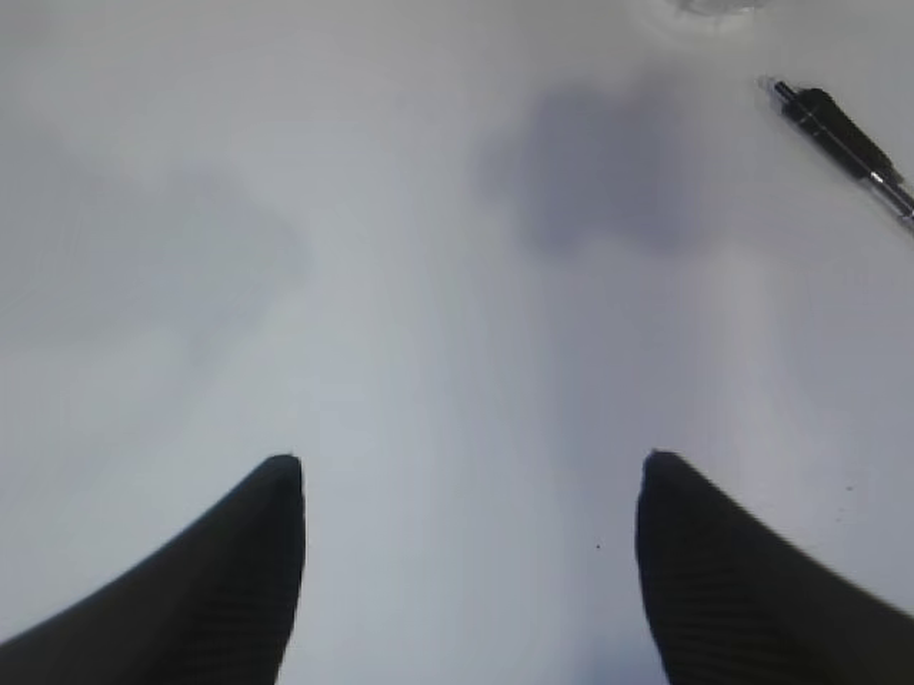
the black pen at (810,107) sideways correction:
5.4 inches to the right.
the black pen at (810,107) distance along gripper axis:
7.6 inches.
Own-frame vertical gripper shift toward the black pen at (810,107):
Up.
